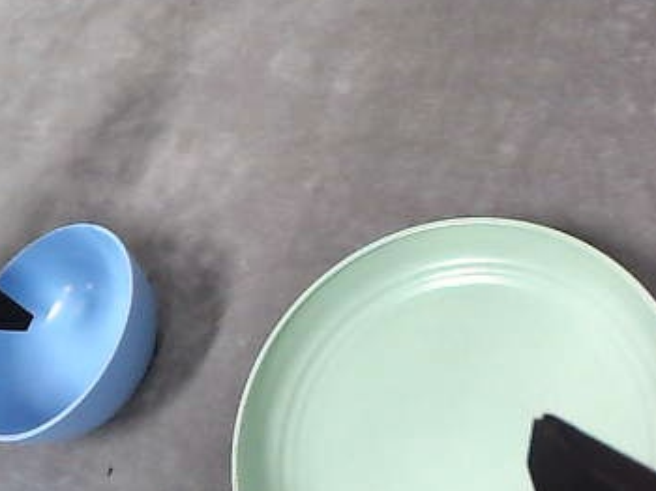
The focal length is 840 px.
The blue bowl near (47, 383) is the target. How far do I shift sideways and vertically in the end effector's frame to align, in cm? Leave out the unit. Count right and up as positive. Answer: (-10.5, -19.6)
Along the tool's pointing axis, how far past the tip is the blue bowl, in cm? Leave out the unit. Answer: 34.7
